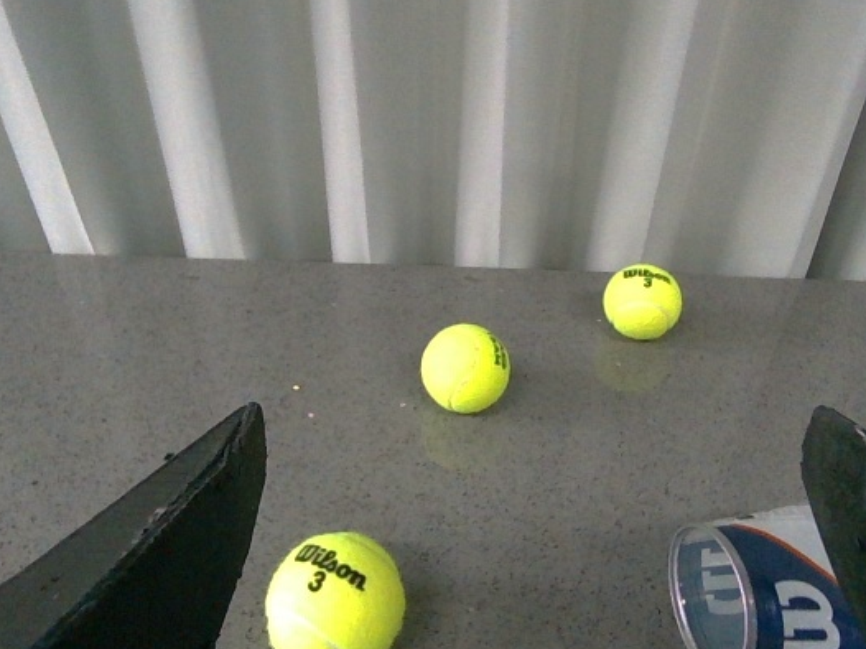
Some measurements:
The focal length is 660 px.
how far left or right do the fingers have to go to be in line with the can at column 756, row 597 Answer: 116 millimeters right
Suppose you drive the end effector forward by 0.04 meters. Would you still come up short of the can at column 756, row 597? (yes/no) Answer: yes
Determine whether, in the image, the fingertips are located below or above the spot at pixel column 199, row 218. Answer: below
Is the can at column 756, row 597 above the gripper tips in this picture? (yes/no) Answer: no
